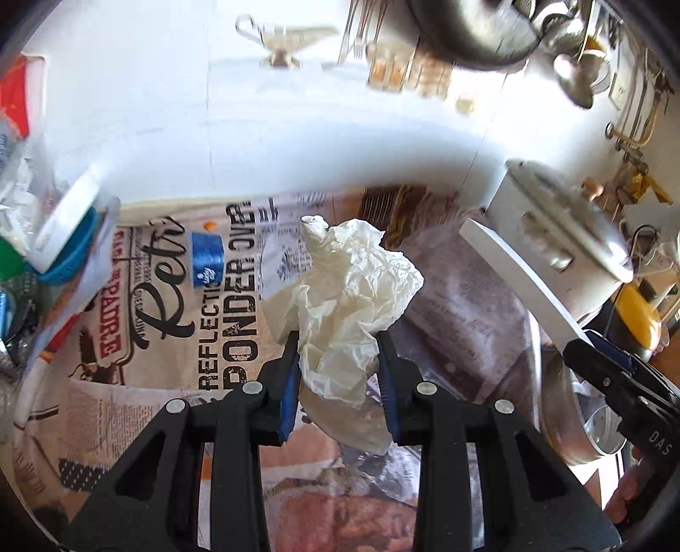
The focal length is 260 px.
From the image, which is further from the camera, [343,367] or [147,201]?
[147,201]

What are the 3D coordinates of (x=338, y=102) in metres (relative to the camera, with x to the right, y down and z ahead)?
(-0.004, -0.231, 0.297)

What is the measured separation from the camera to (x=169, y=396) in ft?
0.68

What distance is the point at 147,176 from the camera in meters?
0.31

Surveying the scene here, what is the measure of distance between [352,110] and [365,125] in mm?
30

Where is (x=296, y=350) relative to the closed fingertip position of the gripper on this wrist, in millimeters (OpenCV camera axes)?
(-17, -5, -32)

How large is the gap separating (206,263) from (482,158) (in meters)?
0.46

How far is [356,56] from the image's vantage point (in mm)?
248

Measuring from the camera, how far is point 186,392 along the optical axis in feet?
0.71

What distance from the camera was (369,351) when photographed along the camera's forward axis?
0.09 metres

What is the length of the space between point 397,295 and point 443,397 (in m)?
0.04

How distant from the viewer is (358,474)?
0.19 m

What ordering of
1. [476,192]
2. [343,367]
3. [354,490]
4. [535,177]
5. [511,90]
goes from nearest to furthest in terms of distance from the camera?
[343,367], [354,490], [535,177], [511,90], [476,192]

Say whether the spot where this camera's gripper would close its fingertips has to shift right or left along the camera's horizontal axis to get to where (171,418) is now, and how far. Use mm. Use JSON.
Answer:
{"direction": "left", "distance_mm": 49}

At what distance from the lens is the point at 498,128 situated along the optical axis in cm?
33.9

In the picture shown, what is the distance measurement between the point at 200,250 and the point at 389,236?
0.949 ft

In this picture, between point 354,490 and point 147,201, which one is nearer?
point 354,490

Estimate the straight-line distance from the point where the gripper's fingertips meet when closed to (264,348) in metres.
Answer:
0.17

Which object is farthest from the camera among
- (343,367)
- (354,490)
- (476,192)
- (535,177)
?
(476,192)

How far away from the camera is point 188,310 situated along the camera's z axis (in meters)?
0.28

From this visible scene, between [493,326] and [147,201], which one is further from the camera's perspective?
[147,201]

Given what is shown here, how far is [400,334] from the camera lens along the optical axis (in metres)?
0.31

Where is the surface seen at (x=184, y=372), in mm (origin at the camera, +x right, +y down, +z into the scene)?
(-166, 105, 228)

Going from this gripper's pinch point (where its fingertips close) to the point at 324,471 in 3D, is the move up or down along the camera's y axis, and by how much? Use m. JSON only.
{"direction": "down", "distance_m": 0.148}

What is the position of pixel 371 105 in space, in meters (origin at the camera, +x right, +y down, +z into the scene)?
(0.042, -0.233, 0.305)

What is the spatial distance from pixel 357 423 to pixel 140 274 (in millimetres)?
362

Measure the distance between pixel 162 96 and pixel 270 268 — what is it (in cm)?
29.8
